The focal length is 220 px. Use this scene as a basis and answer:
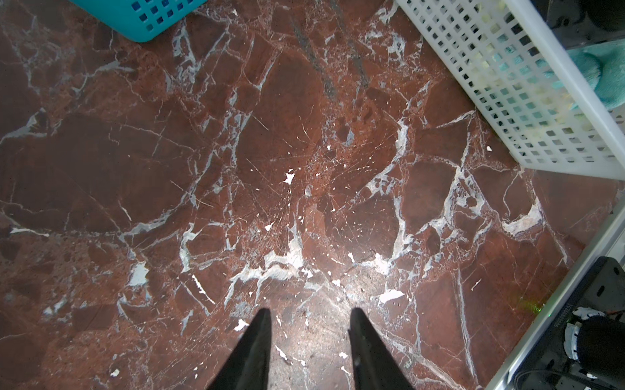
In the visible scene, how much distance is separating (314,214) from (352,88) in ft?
0.442

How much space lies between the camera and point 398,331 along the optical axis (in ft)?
0.783

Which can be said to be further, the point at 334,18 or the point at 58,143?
the point at 334,18

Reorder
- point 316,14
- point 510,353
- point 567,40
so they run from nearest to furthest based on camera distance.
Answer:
point 567,40 < point 316,14 < point 510,353

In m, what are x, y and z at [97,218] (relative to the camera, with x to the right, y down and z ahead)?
(-0.188, 0.020, 0.195)

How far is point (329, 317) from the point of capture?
22.7 cm

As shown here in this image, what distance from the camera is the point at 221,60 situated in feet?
0.723

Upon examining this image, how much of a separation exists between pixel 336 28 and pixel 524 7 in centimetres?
15.7

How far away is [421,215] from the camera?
25.1 cm

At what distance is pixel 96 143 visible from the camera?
0.198m

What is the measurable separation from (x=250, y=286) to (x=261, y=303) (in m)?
0.019

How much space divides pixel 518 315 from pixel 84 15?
0.535 meters

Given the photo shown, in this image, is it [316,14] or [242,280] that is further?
[316,14]

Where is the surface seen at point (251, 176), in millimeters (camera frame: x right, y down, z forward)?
(-60, -17, 220)

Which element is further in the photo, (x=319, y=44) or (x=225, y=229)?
(x=319, y=44)

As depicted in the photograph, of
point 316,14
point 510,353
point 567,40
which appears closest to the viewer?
point 567,40

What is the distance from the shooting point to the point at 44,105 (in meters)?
0.192

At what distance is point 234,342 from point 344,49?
0.300m

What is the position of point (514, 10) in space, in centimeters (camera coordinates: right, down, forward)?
(14.3, -12.3, 16.0)

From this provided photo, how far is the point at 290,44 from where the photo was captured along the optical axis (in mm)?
234

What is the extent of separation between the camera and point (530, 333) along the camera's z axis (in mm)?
264

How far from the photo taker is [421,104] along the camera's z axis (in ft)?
0.846

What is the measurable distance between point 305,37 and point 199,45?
0.347 feet
